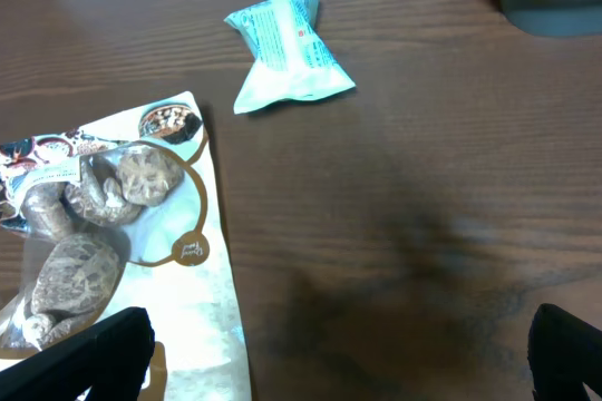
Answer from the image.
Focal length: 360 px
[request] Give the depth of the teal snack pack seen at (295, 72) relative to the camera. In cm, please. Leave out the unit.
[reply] 25.6
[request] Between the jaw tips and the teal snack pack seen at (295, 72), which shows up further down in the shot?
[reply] the jaw tips
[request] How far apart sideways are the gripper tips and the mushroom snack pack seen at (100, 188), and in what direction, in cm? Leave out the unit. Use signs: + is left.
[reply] 13.8
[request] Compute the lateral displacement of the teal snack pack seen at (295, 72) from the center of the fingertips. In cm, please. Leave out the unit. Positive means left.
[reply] 1.9
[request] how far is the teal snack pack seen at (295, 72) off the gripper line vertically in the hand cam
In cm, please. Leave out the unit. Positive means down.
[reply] -4.1
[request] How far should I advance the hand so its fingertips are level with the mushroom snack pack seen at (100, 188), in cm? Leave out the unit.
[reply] 13.4
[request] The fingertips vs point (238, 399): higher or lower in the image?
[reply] higher
